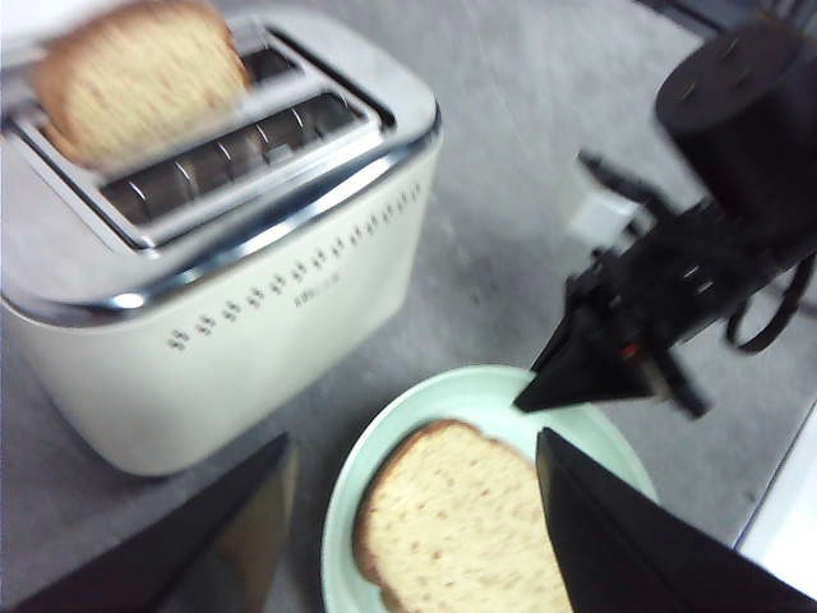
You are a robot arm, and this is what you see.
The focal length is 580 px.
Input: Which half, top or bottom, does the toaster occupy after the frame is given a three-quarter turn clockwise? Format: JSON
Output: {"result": "bottom"}
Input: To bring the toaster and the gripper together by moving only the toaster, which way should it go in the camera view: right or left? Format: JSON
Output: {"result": "right"}
